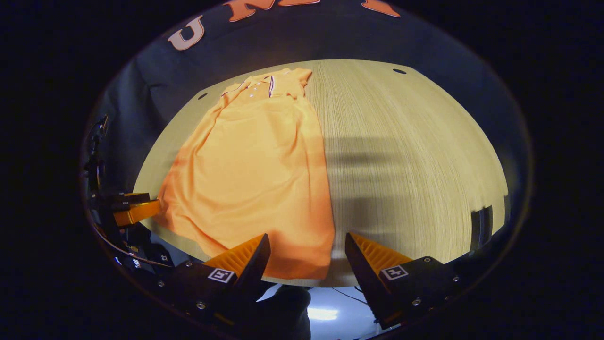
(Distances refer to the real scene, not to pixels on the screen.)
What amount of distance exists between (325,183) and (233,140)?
0.18 metres

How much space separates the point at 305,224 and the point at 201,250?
5.89 inches

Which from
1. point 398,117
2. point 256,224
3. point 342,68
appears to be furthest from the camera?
point 342,68

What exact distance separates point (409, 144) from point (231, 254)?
25.5cm

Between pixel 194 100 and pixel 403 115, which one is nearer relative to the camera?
pixel 403 115

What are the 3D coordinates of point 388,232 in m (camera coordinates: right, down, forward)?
(0.088, 0.068, 0.128)

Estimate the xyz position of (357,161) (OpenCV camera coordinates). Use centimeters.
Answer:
(6.8, -1.7, 17.8)

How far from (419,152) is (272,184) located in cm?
20.7

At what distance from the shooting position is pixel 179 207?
0.17 m

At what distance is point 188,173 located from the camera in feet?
0.68

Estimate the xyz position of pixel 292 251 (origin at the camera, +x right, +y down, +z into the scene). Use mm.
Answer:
(-10, 89, 134)

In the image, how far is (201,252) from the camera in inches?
5.56

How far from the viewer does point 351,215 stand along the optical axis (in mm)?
147

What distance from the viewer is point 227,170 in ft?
0.66

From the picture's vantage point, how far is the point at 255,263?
92 millimetres

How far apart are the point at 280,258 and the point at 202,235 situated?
109 mm

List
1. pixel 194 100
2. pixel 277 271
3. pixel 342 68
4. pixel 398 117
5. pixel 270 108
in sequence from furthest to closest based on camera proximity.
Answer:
pixel 194 100, pixel 342 68, pixel 270 108, pixel 398 117, pixel 277 271

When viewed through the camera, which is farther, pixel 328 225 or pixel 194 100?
pixel 194 100

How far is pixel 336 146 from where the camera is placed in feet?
0.65

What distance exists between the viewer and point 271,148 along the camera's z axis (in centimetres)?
21.2

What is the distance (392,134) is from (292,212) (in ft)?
0.61

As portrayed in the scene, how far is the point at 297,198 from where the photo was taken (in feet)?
0.53

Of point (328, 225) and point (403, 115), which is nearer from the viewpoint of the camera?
point (328, 225)
